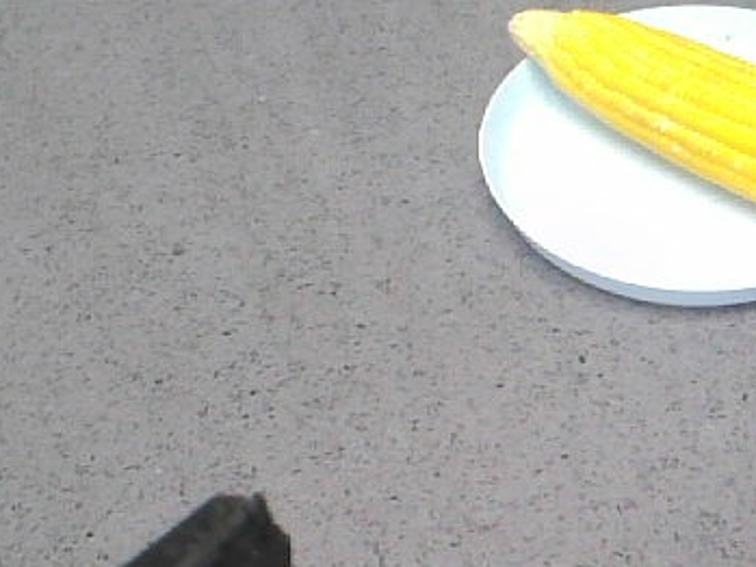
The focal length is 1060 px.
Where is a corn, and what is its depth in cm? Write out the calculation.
Position in the image: (711, 109)
Edges: (671, 163), (720, 52)
Apparent span = sqrt((720 - 671)**2 + (163 - 52)**2) = 121 px
True span ~ 4.9 cm
Depth = focal length * true span / apparent span = 1060 * 4.9 / 121 = 42.9 cm
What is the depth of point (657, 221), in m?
0.438
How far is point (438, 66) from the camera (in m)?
0.523
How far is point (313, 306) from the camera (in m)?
0.426
